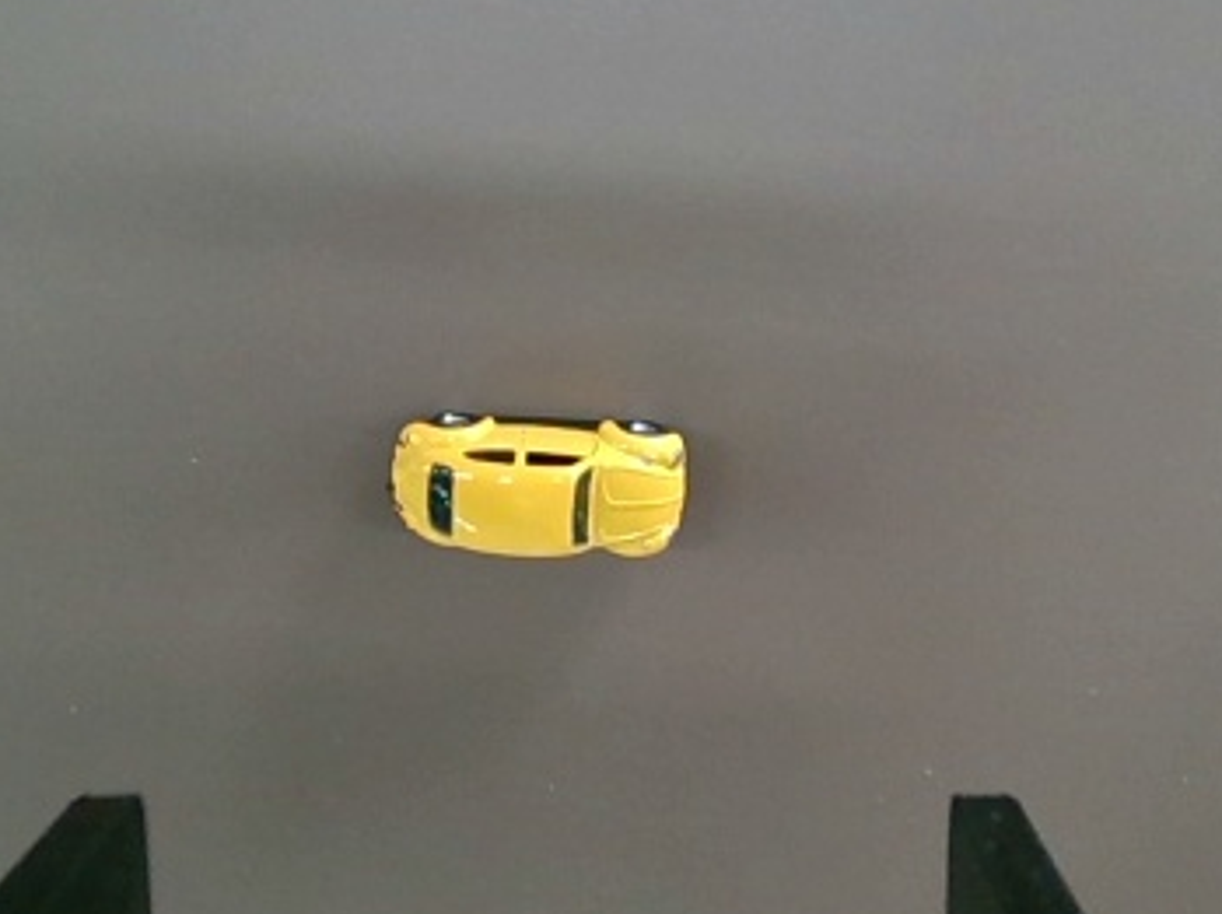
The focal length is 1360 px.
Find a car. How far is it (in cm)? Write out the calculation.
Location: (540, 485)
Endpoints: (389, 482), (683, 494)
Span in the image = √((683 - 389)² + (494 - 482)²) = 294 px
Physical span ≈ 10.5 cm
Distance from the camera = focal length × physical span / span in the image = 1360 × 10.5 / 294 = 48.6 cm
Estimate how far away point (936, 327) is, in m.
0.50
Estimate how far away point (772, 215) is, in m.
0.48
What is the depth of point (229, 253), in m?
0.48
